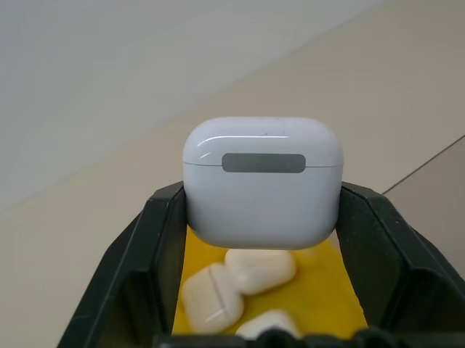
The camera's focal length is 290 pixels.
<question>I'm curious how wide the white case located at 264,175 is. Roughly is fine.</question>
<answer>around 5 cm</answer>
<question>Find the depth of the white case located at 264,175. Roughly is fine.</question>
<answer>around 8 cm</answer>
